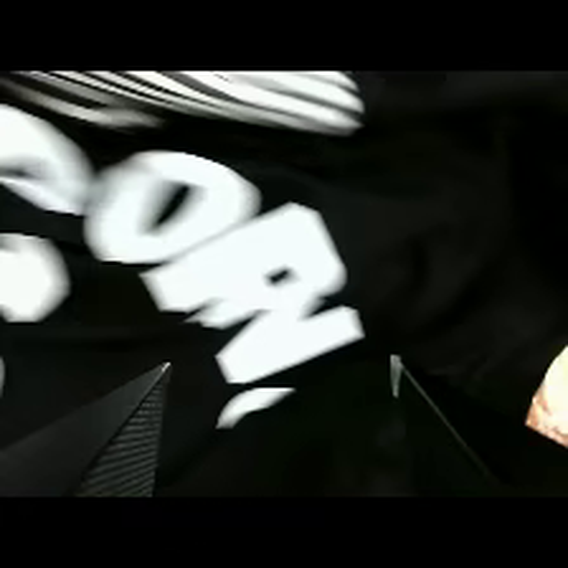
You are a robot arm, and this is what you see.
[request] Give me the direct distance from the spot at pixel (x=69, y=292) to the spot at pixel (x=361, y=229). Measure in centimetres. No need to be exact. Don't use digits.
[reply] Fourteen centimetres.
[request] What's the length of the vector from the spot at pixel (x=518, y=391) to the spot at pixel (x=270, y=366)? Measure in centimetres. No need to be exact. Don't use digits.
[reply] Fourteen centimetres.
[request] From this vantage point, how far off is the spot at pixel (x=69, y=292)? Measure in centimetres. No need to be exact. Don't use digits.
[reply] Twenty-six centimetres.
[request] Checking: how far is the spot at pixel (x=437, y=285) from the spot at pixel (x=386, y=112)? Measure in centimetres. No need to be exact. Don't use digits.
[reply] Nine centimetres.
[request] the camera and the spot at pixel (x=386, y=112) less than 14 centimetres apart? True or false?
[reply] False.
